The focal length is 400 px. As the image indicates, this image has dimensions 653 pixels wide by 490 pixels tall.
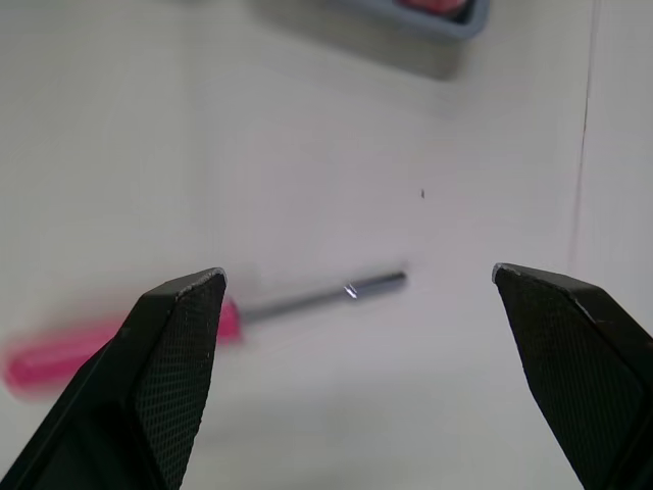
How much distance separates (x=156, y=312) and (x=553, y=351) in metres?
0.074

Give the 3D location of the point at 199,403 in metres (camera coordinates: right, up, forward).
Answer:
(-0.026, -0.032, 0.081)

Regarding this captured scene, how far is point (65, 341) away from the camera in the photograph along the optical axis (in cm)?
15.5

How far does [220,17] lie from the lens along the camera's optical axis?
0.164 m

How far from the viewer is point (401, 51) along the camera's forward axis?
190 millimetres

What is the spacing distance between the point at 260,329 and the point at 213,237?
0.046 meters

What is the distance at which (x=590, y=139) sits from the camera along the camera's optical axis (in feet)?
0.816

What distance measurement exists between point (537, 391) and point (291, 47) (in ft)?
0.525

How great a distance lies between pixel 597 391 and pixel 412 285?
0.141 m

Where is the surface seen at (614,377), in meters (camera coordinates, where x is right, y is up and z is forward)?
(0.044, -0.020, 0.061)

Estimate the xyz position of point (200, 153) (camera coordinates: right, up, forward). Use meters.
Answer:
(-0.054, 0.040, 0.170)

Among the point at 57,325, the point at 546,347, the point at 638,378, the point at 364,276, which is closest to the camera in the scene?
the point at 638,378

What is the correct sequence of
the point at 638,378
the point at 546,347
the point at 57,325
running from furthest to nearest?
the point at 57,325
the point at 546,347
the point at 638,378

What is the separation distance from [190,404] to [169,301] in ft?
0.068

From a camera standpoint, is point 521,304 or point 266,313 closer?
point 521,304

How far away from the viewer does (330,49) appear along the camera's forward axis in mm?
179

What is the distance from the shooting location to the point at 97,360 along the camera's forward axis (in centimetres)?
6.1

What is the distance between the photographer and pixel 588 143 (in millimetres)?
248

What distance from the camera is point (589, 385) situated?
6.7 cm

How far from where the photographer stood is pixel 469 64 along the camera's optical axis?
0.206 meters

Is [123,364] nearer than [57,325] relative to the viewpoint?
Yes

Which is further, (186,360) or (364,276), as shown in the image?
(364,276)

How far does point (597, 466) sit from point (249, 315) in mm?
139
